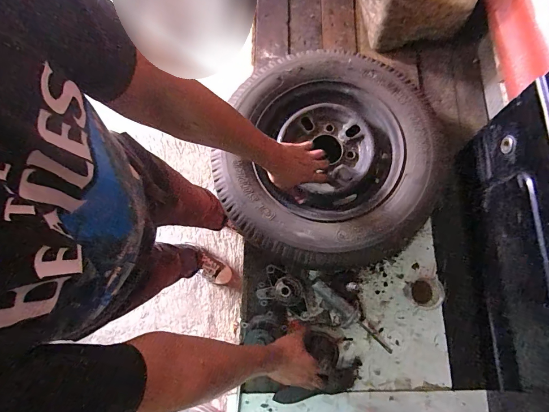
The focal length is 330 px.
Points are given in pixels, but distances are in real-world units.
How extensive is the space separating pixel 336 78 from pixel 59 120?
0.62 metres

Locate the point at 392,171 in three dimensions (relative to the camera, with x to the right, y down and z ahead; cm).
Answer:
(25.7, -7.6, 71.7)

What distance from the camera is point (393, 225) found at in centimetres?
67.1

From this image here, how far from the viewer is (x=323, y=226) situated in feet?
2.22

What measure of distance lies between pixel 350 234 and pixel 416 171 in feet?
0.66

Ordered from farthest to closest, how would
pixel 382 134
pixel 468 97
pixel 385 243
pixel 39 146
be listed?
pixel 468 97 > pixel 382 134 > pixel 385 243 > pixel 39 146

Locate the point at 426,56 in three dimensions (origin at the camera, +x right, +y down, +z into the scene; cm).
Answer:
(42.3, -41.6, 91.6)

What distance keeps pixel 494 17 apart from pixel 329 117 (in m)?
0.43

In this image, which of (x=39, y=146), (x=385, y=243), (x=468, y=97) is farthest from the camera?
(x=468, y=97)

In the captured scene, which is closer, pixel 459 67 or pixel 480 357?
pixel 480 357

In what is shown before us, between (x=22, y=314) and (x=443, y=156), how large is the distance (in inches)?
30.77

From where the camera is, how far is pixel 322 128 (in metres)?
0.76

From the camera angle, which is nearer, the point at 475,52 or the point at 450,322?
the point at 450,322

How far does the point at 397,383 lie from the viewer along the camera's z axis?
2.369 feet

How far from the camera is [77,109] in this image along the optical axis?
0.974 ft

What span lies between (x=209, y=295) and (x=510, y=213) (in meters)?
1.15

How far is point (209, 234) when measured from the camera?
1.47 meters

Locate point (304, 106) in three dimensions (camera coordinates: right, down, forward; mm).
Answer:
(69, -230, 760)

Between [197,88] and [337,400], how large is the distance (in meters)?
0.69

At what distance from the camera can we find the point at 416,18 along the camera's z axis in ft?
2.60

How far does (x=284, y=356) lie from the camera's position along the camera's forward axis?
1.985 ft

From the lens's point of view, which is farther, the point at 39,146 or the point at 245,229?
the point at 245,229

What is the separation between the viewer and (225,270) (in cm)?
139.8
